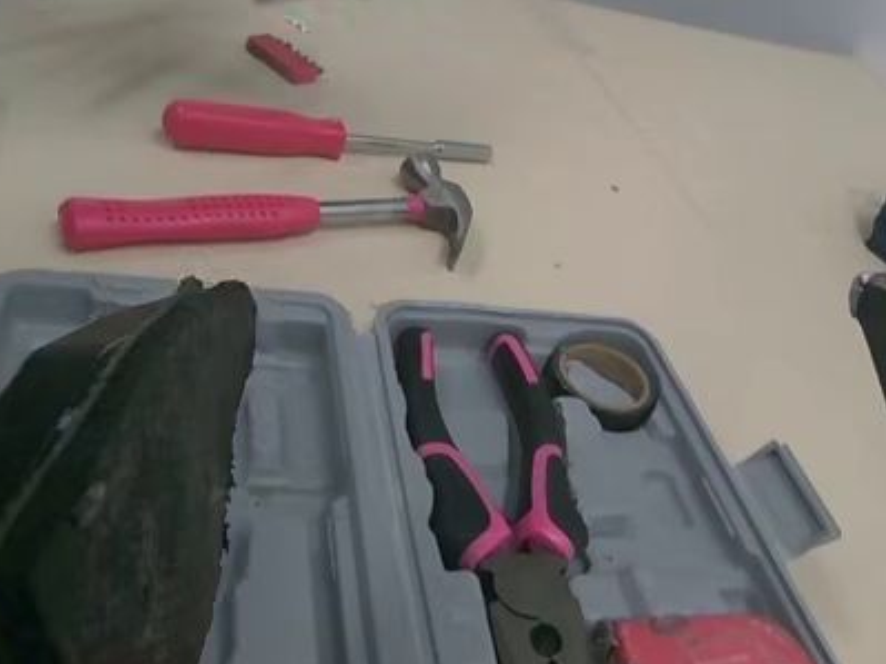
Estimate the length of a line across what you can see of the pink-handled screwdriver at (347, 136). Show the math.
True size: about 17.8 cm
Edge pixels: (162, 122), (490, 148)
Apparent size = sqrt((490 - 162)^2 + (148 - 122)^2) = 329 px
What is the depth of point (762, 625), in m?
0.257
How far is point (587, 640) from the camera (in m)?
0.247
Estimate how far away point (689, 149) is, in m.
0.610
